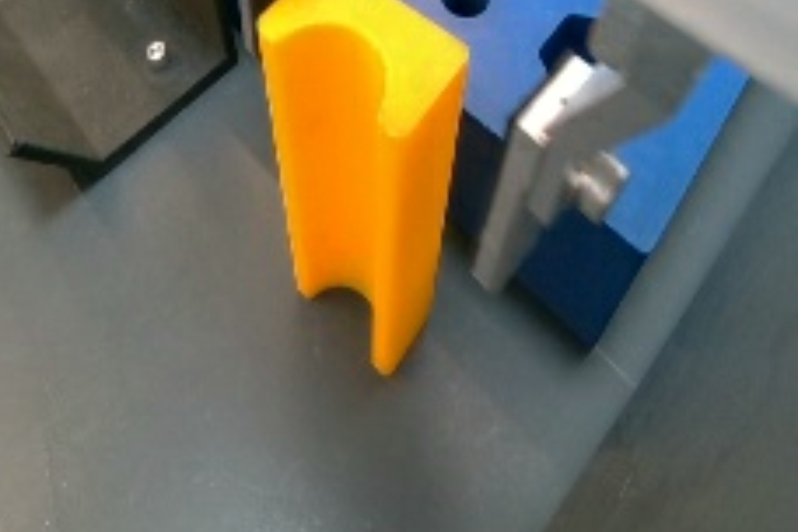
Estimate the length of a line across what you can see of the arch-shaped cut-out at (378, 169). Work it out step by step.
Actual size ≈ 4.9 cm
Edges: (279, 154), (445, 179)
Size in the image = √((445 − 279)² + (179 − 154)²) = 168 px
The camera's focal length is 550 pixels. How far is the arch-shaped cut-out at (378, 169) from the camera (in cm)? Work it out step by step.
Distance = focal length × actual size ÷ size in the image = 550 × 4.9 ÷ 168 = 16.0 cm
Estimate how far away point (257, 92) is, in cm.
26.8
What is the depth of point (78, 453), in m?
0.195
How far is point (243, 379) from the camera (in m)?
0.205
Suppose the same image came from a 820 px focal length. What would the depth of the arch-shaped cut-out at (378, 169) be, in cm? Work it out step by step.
Distance = focal length × actual size ÷ size in the image = 820 × 4.9 ÷ 168 = 23.9 cm
